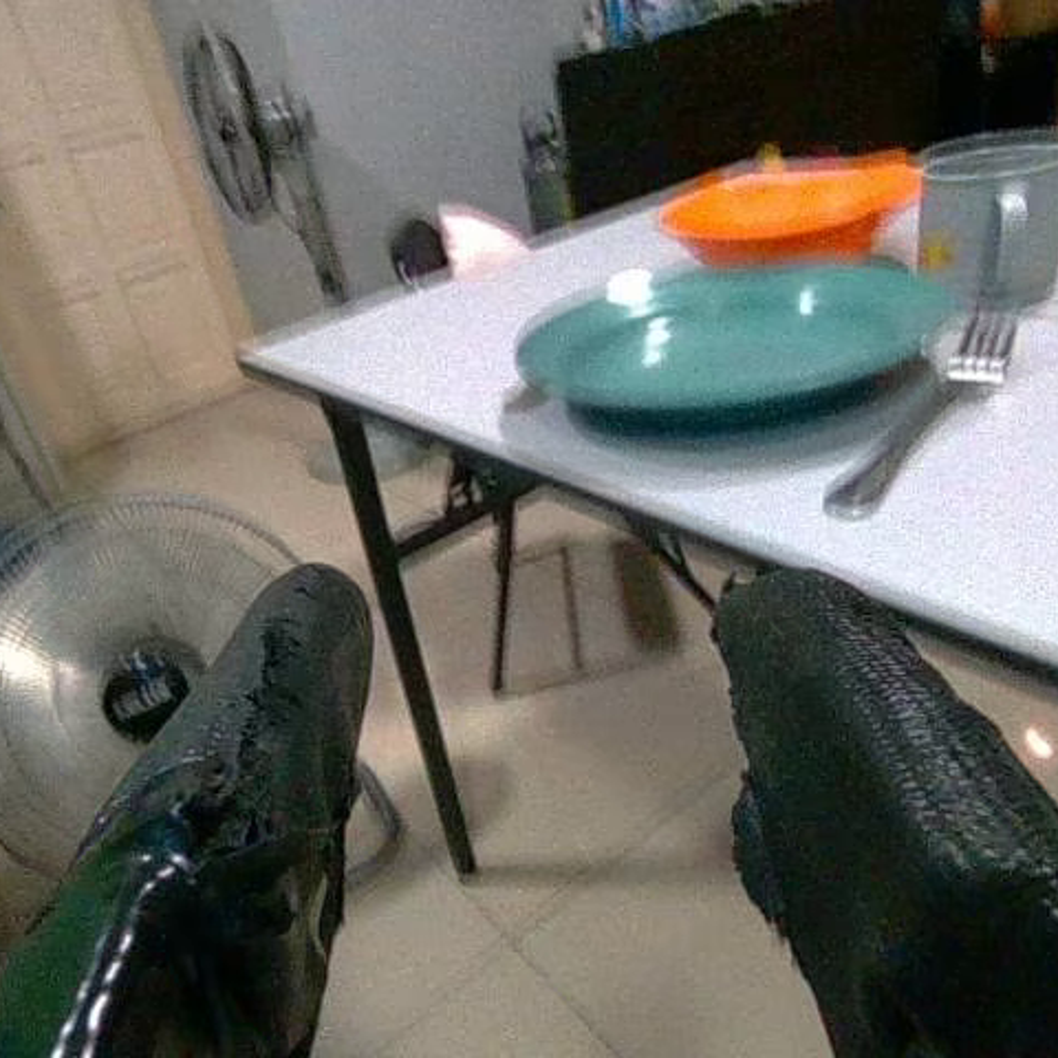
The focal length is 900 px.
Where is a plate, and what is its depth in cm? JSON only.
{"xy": [715, 342], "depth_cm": 51.9}
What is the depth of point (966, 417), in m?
0.413
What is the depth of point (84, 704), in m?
0.945
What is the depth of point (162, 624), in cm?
101.5
